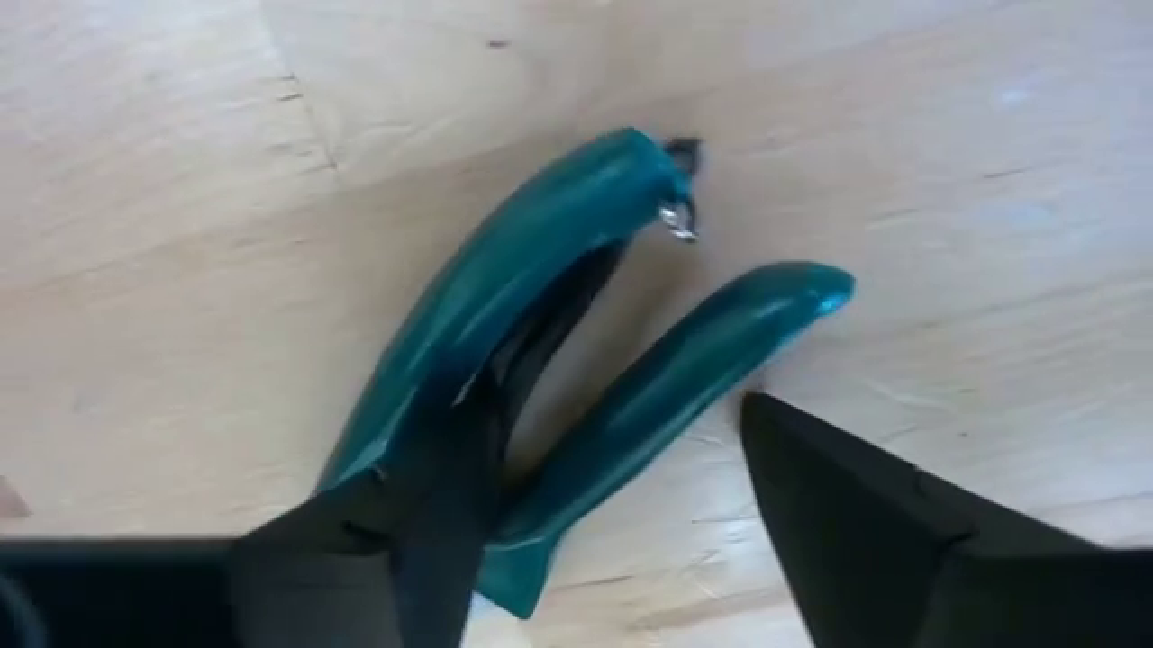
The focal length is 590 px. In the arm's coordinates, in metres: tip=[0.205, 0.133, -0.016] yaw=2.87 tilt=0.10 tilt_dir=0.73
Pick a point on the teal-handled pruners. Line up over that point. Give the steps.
Teal-handled pruners: at (539, 360)
Going straight down, the gripper lands at: (631, 421)
Gap right in the image ≈ -0.016 m
Gap up in the image ≈ 0.015 m
Image right, in the arm's axes = (cos(yaw), sin(yaw)) = (cos(2.87), sin(2.87)) = (-0.963, 0.268)
Image up, in the arm's axes = (-sin(yaw), cos(yaw)) = (-0.268, -0.963)
Move = gap right · image right + gap up · image up = -0.016 · (-0.963, 0.268) + 0.015 · (-0.268, -0.963) = (0.011, -0.019) m
Goal = tip + move = (0.205, 0.133) + (0.011, -0.019) = (0.216, 0.114) m
Distance to move = √(0.011² + (-0.019)²) = 0.022 m
Lined up already (within 0.02 m)? 0.022 ≥ 0.02, so no
